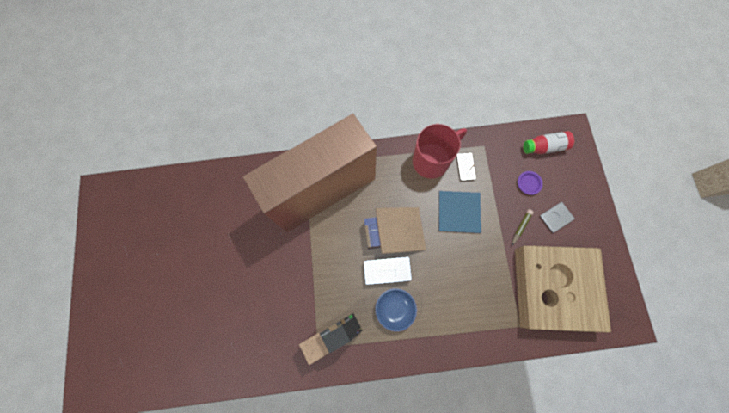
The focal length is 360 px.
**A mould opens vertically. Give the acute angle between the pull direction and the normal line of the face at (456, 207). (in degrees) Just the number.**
0

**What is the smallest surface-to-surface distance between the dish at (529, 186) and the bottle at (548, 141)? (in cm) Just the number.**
4.2

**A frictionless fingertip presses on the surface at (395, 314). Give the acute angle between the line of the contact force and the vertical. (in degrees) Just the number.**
0

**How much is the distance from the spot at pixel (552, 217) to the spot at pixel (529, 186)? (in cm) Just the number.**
8.6

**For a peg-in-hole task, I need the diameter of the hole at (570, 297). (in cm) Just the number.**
2.1

